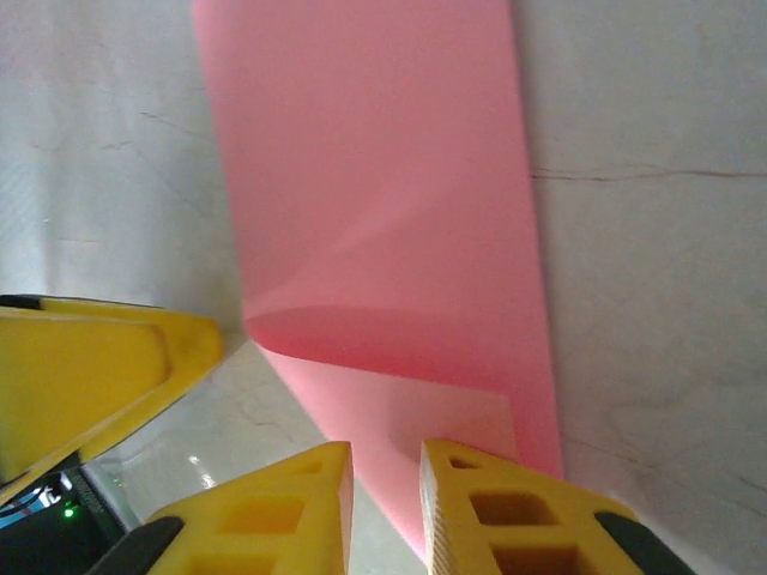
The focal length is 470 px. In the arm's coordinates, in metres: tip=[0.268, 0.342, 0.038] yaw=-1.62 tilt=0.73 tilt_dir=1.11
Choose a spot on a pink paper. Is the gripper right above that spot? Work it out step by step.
Pink paper: pixel (368, 116)
Where the gripper would land: (449, 422)
Offset right in the picture: about -0.022 m
Offset up in the picture: about 0.071 m
Picture right, in the arm's axes = (cos(yaw), sin(yaw)) = (cos(-1.62), sin(-1.62)) = (-0.049, -0.999)
Picture up, in the arm's axes = (-sin(yaw), cos(yaw)) = (0.999, -0.049)
Move = offset right * picture right + offset up * picture up = -0.022 * (-0.049, -0.999) + 0.071 * (0.999, -0.049) = (0.072, 0.018) m
New position = tip + move = (0.268, 0.342) + (0.072, 0.018) = (0.340, 0.360) m
Distance to move = sqrt(0.072^2 + 0.018^2) = 0.074 m
Lined up (within 0.02 m)? 0.074 >= 0.02, so no
